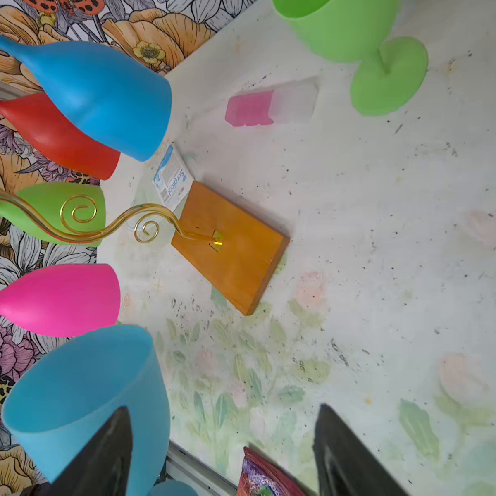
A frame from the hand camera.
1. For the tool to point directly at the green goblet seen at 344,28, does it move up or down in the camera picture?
Up
